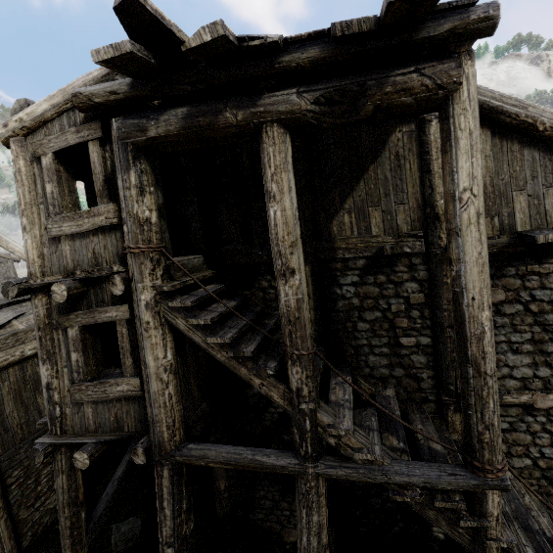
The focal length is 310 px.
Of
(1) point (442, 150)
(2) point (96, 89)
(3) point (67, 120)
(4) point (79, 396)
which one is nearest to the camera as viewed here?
(1) point (442, 150)

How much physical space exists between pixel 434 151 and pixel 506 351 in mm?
3929

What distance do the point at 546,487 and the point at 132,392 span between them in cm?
782

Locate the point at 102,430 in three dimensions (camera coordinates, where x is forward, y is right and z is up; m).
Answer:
(5.52, -3.03, -2.68)

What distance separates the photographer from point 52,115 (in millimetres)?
4897

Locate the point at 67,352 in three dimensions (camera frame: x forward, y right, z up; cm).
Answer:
(552, -366, -133)

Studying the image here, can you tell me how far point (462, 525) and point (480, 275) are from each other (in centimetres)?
327

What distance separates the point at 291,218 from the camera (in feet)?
13.7

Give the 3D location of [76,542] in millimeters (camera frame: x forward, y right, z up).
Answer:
(5991, -3758, -5015)

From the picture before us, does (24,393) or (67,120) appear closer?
(67,120)

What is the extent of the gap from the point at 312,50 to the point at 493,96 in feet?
11.8

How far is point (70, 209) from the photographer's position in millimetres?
5310

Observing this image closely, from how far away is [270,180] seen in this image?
4112mm

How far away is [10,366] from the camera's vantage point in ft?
27.6

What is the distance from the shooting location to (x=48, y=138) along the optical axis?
16.2ft

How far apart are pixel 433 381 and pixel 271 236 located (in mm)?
4522

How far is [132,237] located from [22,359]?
6.87 meters

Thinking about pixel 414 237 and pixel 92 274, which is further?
pixel 414 237

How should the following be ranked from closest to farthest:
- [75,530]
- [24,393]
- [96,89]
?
[96,89], [75,530], [24,393]

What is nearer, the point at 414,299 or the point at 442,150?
the point at 442,150

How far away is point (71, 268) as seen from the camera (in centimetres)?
529

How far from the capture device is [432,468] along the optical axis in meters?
4.20

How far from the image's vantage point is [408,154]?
18.7 feet
